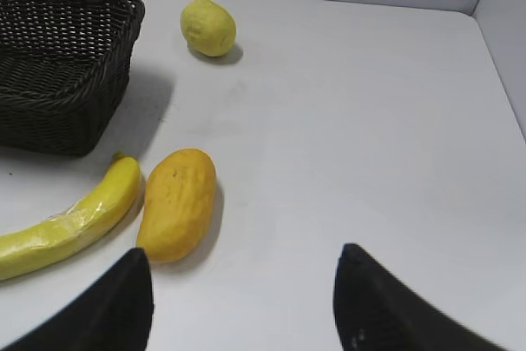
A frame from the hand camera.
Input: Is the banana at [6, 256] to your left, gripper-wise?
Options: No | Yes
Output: Yes
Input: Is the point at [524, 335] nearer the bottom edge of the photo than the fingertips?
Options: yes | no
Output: yes
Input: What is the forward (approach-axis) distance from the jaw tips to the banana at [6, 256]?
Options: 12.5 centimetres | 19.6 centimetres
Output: 19.6 centimetres
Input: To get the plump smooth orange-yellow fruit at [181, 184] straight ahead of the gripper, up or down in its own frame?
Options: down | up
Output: down
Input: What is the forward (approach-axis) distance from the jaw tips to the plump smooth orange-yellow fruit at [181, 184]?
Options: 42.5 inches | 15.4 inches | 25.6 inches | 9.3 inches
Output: 9.3 inches
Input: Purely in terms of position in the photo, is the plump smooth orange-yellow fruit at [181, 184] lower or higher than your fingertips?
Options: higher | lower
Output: higher
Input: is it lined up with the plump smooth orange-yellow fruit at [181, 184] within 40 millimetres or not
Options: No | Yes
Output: No
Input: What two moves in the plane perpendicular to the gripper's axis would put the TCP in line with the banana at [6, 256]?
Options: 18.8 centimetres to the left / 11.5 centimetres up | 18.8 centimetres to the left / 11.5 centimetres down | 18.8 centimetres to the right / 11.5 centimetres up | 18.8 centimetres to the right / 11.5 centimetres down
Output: 18.8 centimetres to the left / 11.5 centimetres down
